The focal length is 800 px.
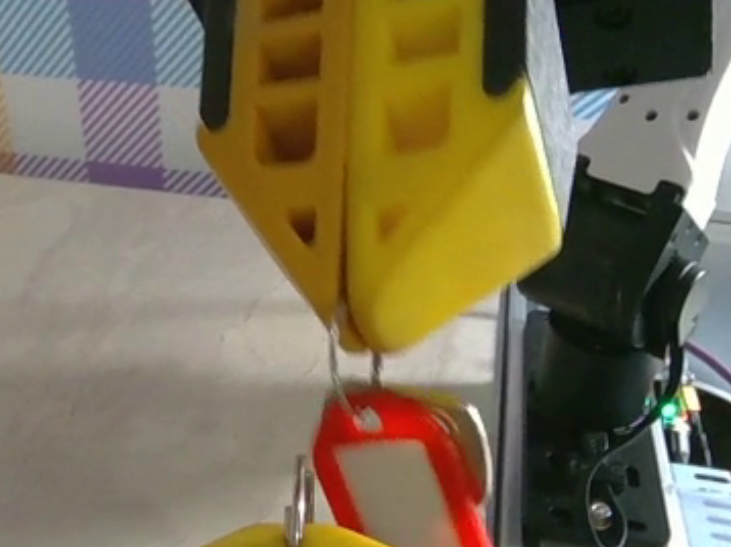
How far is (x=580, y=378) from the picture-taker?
0.442 m

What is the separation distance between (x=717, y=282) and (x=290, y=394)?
1.152 feet

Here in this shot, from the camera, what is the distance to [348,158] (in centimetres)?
11.2

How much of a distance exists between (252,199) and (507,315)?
0.486 meters

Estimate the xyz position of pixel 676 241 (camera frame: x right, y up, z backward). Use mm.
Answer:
(145, 15, -390)

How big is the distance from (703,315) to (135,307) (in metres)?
0.409

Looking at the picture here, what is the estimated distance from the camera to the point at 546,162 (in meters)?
0.113

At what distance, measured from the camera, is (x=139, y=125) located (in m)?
0.802

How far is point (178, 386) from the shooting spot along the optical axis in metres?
0.495

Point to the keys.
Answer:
(401,499)

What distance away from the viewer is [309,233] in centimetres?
11.5

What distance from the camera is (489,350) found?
1.793 ft

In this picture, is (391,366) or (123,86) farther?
(123,86)

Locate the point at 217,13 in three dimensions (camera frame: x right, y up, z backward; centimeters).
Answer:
(-2.4, 4.1, -12.6)

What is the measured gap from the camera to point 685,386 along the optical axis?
1.667 ft

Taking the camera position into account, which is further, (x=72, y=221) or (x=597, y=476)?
(x=72, y=221)

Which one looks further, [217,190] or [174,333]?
[217,190]

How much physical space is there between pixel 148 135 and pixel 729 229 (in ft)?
1.809
